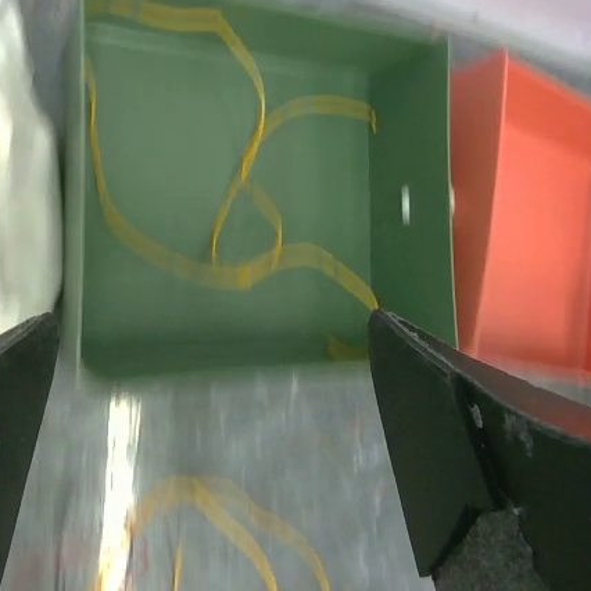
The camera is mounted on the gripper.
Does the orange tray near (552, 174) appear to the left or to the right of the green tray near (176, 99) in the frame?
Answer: right
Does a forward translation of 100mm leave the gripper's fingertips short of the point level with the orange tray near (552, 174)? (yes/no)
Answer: yes
